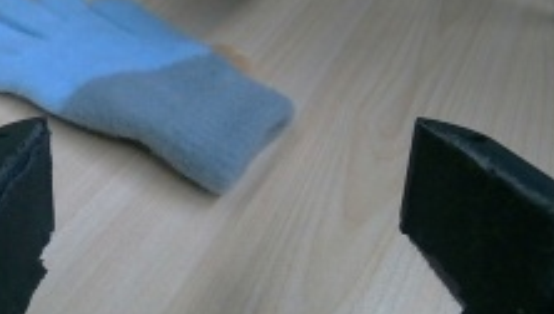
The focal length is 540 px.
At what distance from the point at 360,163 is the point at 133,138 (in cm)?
9.0

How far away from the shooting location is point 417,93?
0.262 m

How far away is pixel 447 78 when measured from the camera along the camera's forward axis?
10.89 inches

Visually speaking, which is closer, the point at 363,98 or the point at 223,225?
the point at 223,225

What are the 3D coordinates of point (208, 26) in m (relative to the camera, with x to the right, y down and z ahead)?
(-0.033, -0.062, 0.252)

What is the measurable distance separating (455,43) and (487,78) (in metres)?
0.027

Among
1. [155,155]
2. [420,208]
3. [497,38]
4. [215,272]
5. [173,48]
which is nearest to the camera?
[420,208]

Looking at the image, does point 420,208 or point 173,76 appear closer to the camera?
point 420,208

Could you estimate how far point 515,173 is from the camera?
0.277 ft

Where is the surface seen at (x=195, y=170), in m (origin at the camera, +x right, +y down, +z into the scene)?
(-0.027, 0.004, 0.177)

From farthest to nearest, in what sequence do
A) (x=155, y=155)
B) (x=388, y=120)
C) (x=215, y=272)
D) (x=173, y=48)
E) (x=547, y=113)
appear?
(x=547, y=113)
(x=388, y=120)
(x=173, y=48)
(x=155, y=155)
(x=215, y=272)

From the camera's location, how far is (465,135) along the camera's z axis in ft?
0.313

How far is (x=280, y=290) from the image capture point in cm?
17.4

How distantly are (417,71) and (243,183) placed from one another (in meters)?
0.121

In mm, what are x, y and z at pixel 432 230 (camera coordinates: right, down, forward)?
(26, 12, 99)

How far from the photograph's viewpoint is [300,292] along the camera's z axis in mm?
175

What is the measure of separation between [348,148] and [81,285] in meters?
0.118

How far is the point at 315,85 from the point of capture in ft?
0.802

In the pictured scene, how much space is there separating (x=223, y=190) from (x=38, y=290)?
6.5 cm

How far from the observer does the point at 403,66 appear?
273 mm

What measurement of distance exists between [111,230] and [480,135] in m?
0.115

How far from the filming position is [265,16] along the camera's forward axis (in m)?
0.270

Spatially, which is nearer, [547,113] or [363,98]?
[363,98]
